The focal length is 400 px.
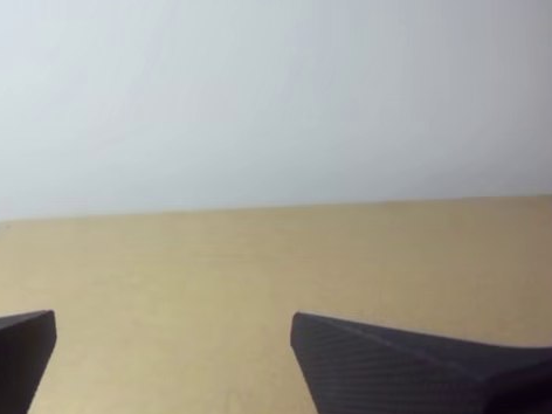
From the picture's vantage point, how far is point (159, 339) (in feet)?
0.967

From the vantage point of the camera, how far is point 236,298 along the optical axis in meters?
0.359

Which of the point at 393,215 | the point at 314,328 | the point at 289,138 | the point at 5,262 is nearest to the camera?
the point at 314,328

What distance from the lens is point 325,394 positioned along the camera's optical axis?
9.3 centimetres

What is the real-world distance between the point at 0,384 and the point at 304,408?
215mm

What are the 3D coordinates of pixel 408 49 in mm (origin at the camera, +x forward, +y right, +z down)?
(675, 256, -281)

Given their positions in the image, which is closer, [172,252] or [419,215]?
[172,252]

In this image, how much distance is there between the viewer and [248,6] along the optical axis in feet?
1.942

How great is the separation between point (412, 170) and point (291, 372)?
0.583 m

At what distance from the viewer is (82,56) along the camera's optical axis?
55.6 centimetres

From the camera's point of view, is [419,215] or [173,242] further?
[419,215]

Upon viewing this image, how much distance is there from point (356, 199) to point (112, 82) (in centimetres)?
47.6

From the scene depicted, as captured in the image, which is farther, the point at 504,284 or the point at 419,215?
the point at 419,215

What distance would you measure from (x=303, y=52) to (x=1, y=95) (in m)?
0.511

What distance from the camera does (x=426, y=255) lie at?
18.13 inches

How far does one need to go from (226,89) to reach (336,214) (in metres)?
0.264

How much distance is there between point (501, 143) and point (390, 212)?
0.419 meters

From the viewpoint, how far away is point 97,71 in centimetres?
57.0

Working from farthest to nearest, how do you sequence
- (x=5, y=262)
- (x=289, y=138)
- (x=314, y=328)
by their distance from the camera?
(x=289, y=138) → (x=5, y=262) → (x=314, y=328)

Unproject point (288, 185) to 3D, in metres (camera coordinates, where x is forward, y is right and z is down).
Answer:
(0.710, 0.022, -0.038)

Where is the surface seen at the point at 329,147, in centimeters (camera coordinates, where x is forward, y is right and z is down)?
(70.5, 9.6, -10.3)

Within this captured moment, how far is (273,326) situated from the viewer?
324 millimetres

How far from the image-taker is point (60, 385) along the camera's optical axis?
231mm
